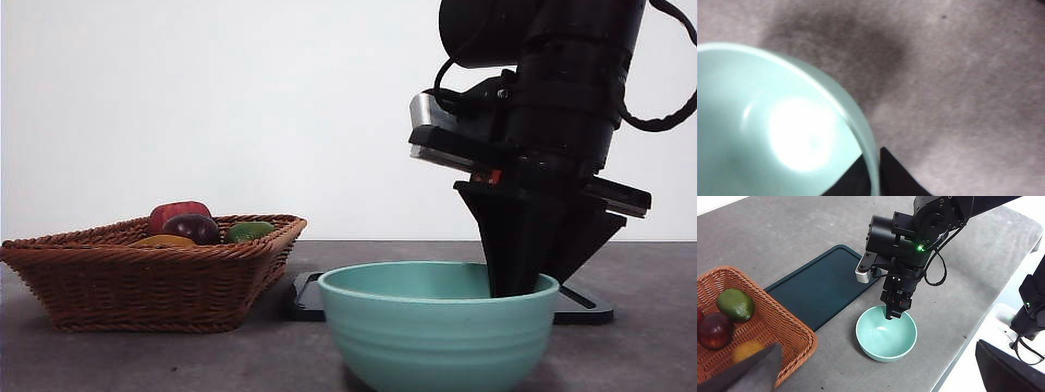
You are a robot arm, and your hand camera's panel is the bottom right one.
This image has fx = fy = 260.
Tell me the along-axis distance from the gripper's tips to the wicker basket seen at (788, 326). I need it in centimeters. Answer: 33.8 cm
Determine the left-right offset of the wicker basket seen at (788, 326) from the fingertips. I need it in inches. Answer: left by 6.8 in
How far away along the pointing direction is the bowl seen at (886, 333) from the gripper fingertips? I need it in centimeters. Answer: 38.6 cm
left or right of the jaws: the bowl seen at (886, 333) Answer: right
